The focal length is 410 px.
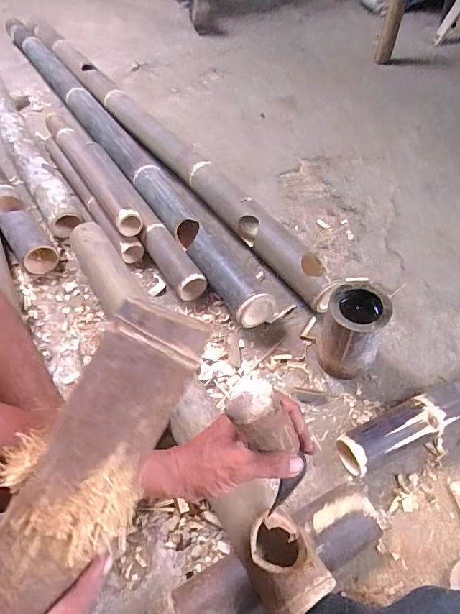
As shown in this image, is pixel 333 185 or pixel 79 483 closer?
pixel 79 483

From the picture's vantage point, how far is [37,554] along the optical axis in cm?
24.2

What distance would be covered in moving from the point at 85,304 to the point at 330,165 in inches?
28.96

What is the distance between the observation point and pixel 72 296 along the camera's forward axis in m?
0.839

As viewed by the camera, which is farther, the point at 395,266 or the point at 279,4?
the point at 279,4

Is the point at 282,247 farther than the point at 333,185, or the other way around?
the point at 333,185

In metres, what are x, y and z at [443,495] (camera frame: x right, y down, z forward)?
(0.308, 0.273, 0.586)

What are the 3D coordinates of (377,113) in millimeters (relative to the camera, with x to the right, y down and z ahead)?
(520, -682, 1426)

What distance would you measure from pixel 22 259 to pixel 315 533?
77.3 centimetres

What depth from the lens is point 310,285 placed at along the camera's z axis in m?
0.740

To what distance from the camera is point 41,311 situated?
82.5cm

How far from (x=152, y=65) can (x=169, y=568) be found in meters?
1.448

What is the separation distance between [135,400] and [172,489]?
156 millimetres

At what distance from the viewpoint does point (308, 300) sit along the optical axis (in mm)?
758

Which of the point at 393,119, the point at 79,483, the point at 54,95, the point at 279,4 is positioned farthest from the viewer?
the point at 279,4

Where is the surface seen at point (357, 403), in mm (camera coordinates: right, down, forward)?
(212, 161, 674)

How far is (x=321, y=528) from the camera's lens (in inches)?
20.18

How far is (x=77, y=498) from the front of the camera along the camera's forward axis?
0.797 feet

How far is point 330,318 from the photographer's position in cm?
63.4

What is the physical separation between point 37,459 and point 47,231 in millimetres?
805

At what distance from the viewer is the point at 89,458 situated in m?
0.249

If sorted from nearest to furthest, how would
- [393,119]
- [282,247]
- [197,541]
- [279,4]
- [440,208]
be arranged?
[197,541]
[282,247]
[440,208]
[393,119]
[279,4]

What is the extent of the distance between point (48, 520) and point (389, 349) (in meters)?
0.646
